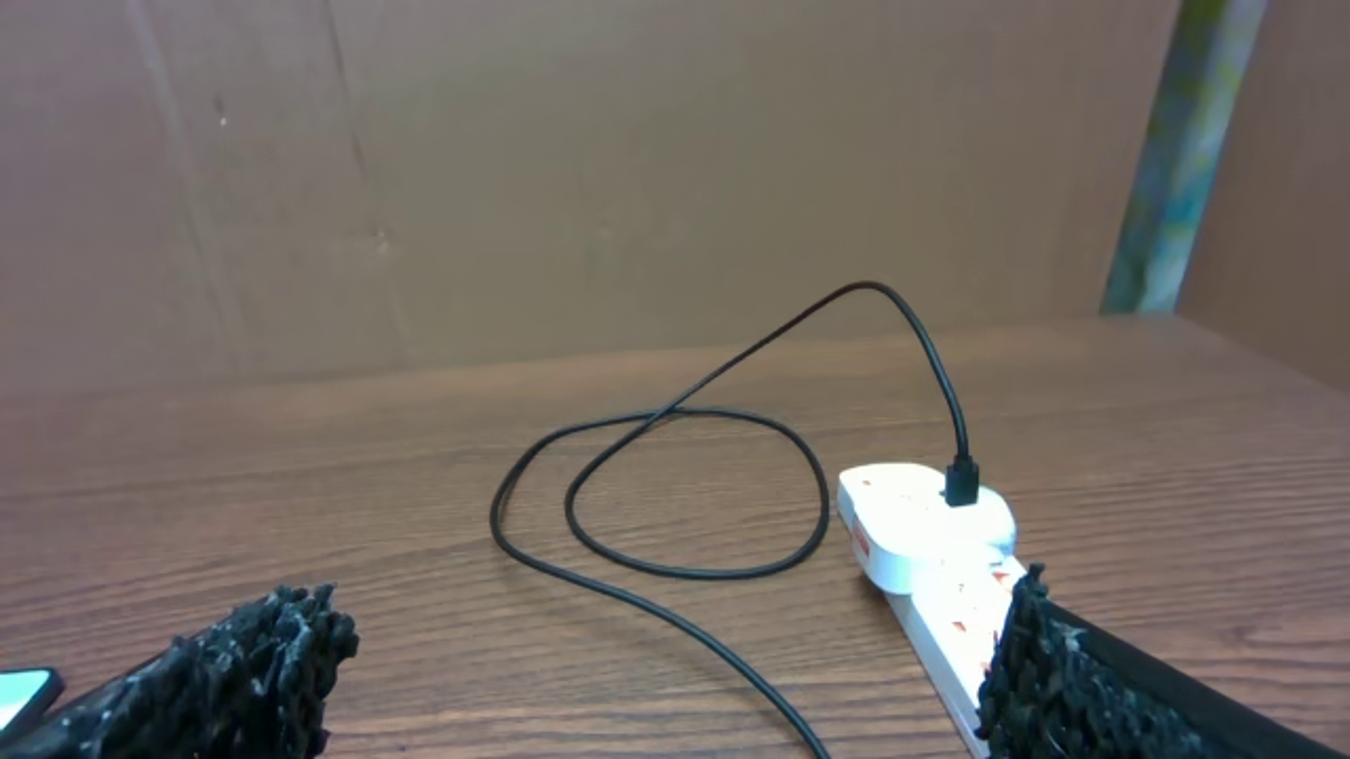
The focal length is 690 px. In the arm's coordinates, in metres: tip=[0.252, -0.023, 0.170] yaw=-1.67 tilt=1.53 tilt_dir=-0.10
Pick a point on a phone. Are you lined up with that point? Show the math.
Phone: pixel (39, 694)
Going straight down, the gripper lands: below the picture
Gap right in the picture ≈ -0.291 m
Gap up in the picture ≈ 0.137 m
Picture right, in the arm's axes = (cos(yaw), sin(yaw)) = (cos(-1.67), sin(-1.67)) = (-0.099, -0.995)
Picture up, in the arm's axes = (-sin(yaw), cos(yaw)) = (0.995, -0.099)
Move = gap right * picture right + gap up * picture up = -0.291 * (-0.099, -0.995) + 0.137 * (0.995, -0.099) = (0.165, 0.276) m
Goal = tip + move = (0.252, -0.023) + (0.165, 0.276) = (0.417, 0.253) m
Distance to move = sqrt(0.165^2 + 0.276^2) = 0.322 m
Lined up (within 0.02 m)? 0.322 >= 0.02, so no
